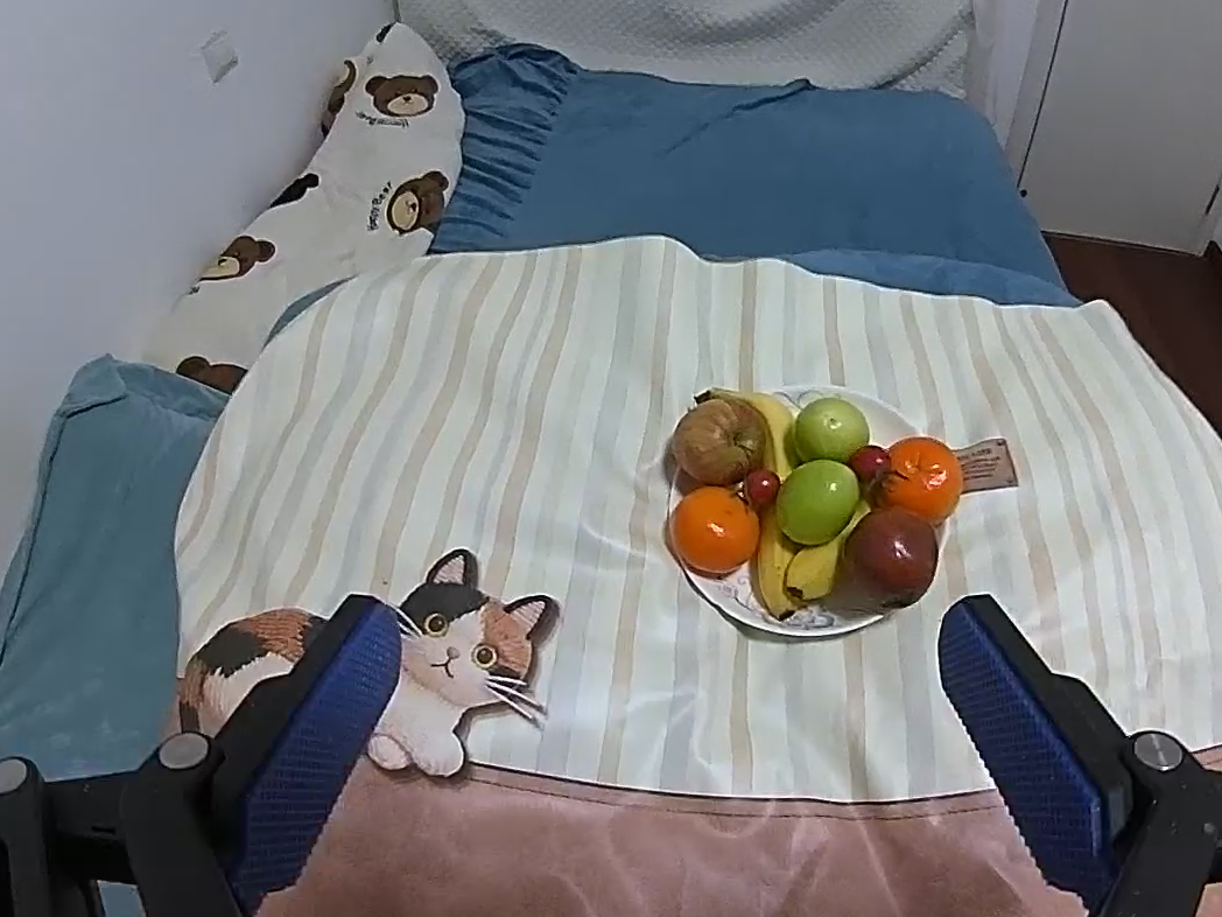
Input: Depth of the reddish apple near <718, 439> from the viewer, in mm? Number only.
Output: 483
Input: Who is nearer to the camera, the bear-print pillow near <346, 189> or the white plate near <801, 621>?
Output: white plate
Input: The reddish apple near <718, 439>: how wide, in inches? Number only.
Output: 2.8
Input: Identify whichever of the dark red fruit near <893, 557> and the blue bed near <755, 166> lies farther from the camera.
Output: blue bed
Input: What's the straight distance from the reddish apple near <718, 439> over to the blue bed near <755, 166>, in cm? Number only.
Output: 97.8
